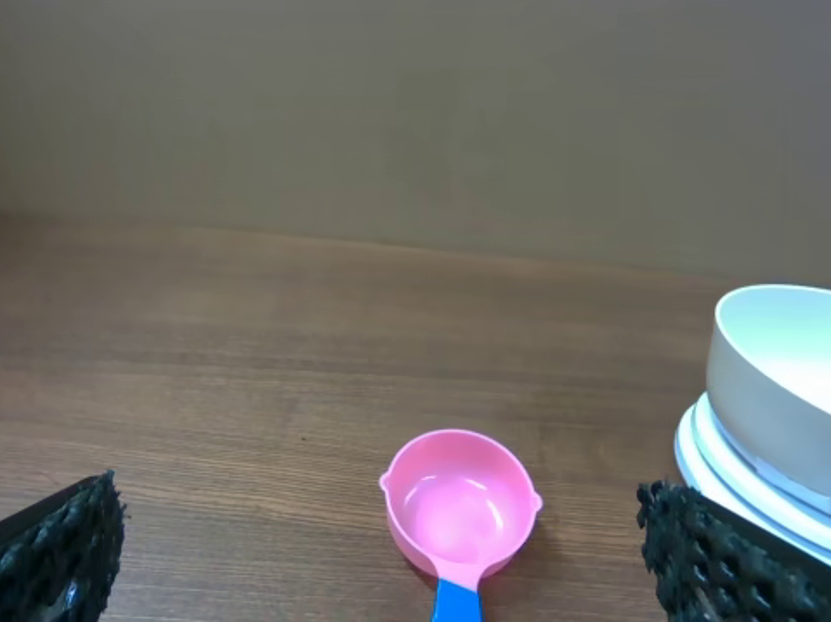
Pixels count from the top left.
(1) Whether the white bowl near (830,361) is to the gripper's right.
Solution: Yes.
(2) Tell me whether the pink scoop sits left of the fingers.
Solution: No.
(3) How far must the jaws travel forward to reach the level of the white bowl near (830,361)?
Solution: Approx. 235 millimeters.
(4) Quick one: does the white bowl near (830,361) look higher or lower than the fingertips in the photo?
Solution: Higher.
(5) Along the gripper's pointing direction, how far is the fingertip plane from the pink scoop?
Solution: Approx. 157 millimeters.
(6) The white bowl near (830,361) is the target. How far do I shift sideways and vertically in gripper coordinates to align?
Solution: Right by 277 millimeters / down by 112 millimeters.
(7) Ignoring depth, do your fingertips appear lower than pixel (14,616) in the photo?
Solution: No.
